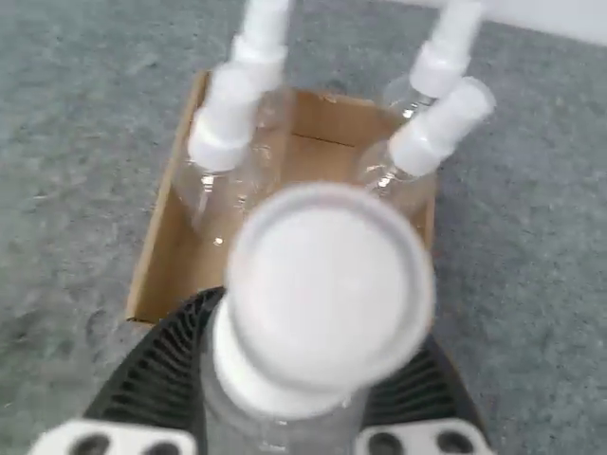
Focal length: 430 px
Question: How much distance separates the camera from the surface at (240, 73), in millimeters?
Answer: 151 millimeters

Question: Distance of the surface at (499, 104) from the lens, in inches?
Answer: 14.0 inches

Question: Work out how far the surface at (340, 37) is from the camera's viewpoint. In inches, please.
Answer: 14.9 inches

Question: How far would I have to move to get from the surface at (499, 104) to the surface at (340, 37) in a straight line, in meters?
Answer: 0.147 meters

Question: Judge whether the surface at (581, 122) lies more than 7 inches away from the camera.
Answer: Yep

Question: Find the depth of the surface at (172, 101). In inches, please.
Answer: 13.0 inches

